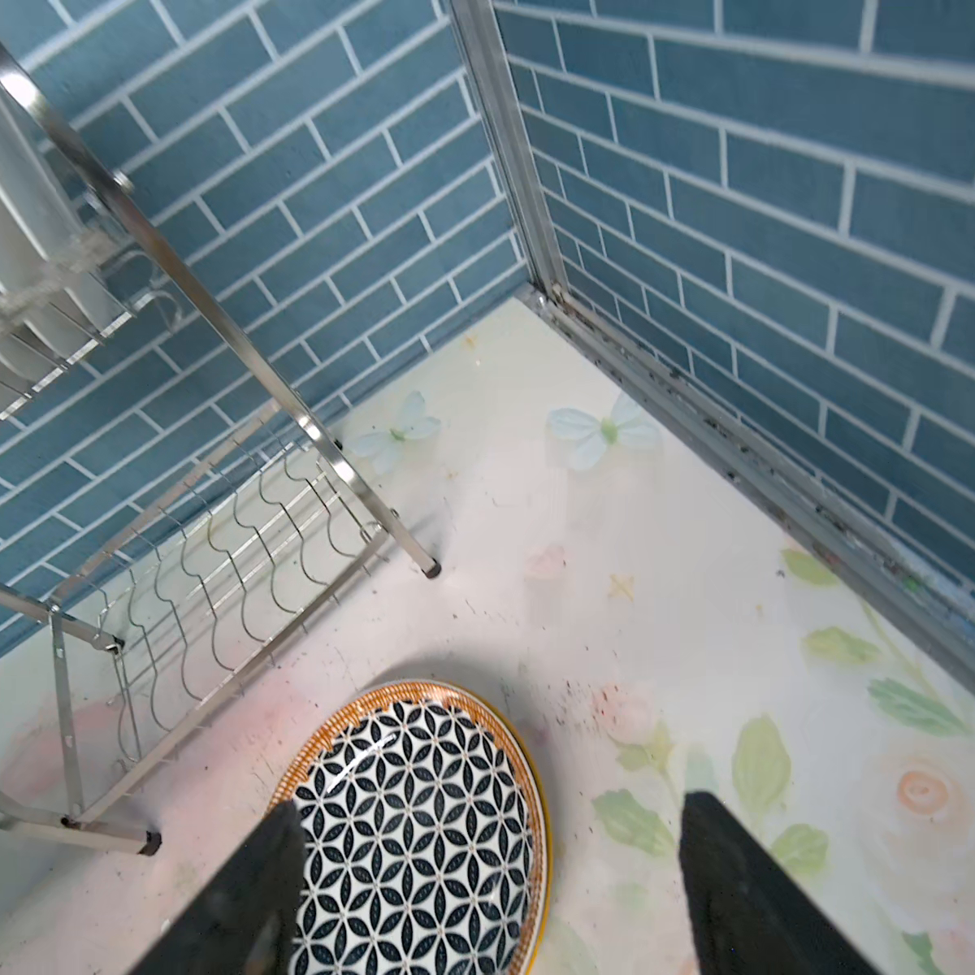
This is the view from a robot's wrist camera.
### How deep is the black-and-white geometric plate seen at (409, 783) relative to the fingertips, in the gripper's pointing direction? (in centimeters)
20.0

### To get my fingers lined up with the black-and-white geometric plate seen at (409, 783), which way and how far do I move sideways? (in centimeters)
5.1 left

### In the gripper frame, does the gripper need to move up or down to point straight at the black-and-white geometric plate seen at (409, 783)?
down

